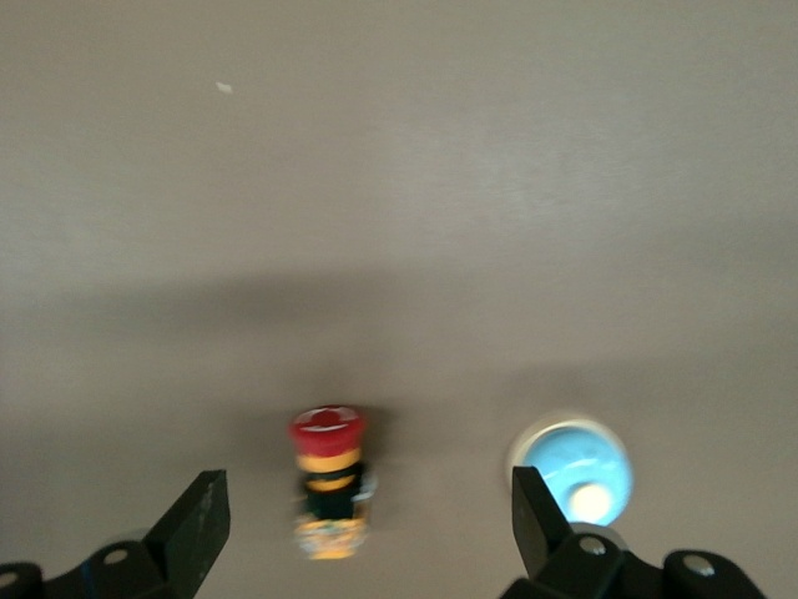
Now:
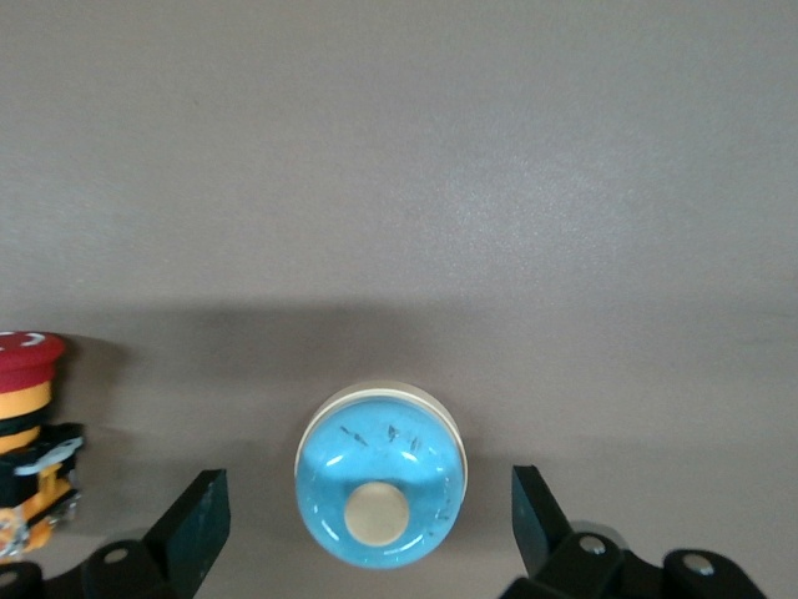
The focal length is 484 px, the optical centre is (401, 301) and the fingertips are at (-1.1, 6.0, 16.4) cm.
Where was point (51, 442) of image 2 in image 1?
[363, 479]
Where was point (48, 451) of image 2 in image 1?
[362, 484]
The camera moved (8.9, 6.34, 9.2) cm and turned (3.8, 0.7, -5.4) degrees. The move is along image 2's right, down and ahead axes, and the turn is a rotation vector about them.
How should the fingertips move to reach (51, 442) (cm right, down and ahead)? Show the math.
Match in image 1: (363, 479)
Lens distortion: small
Corrected for the turn = (363, 479) rotated by (-3.8, -0.7, 5.4) degrees = (337, 512)
Disparity in x = 337 - 51 = 286 px
Pixels from centre = 337 - 401 = -64 px
Depth = (focal length * move right - pixels from centre * move ahead) / disparity = (484 * 8.9 - (-64) * 9.2) / 286 = (4307.6 - (-588.8)) / 286 = 4896.4 / 286 = 17.1 cm
Right of the camera = (x - centre x) * depth / focal length = (51 - 401) * 17.1 / 484 = -12.4 cm
Down from the camera = (y - centre y) * depth / focal length = (442 - 301) * 17.1 / 484 = 5.0 cm
From the fingertips = (right, down, depth) - fingertips = (-12.4, 5.0, 17.1) - (-1.1, 6.0, 16.4) = (-11.3, -1.0, 0.7) cm
Between the fingers? no
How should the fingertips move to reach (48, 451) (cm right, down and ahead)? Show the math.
Match in image 1: (362, 484)
Lens distortion: small
Corrected for the turn = (362, 484) rotated by (-3.8, -0.7, 5.4) degrees = (336, 517)
Disparity in x = 336 - 48 = 288 px
Pixels from centre = 336 - 401 = -65 px
Depth = (focal length * move right - pixels from centre * move ahead) / disparity = (484 * 8.9 - (-65) * 9.2) / 288 = (4307.6 - (-598)) / 288 = 4905.6 / 288 = 17.0 cm
Right of the camera: about -12.6 cm
Down from the camera: about 5.3 cm
From the fingertips = (right, down, depth) - fingertips = (-12.6, 5.3, 17.0) - (-1.1, 6.0, 16.4) = (-11.5, -0.7, 0.6) cm
Between the fingers? no
